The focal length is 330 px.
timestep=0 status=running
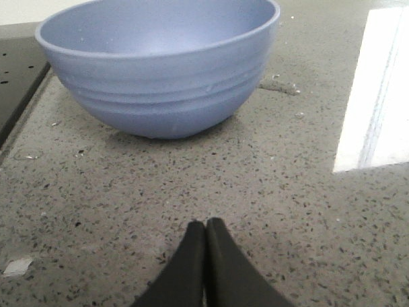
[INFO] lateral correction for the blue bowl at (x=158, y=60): Left.
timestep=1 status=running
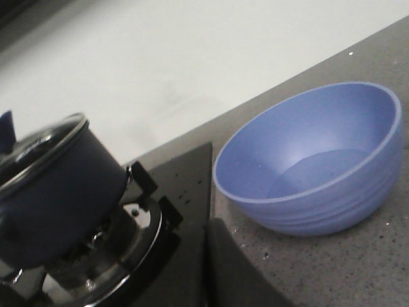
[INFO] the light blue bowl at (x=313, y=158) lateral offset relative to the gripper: 10.6 cm right.
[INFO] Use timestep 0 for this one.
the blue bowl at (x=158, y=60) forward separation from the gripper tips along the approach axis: 5.9 cm.
